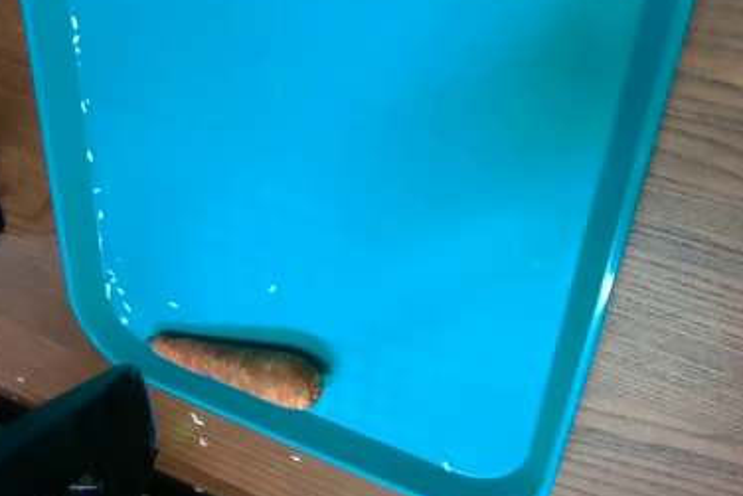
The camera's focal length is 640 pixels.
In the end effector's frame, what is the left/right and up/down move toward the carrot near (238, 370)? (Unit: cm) Left by 11.8 cm and down by 17.1 cm.
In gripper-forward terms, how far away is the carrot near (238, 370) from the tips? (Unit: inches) About 7.7 in.
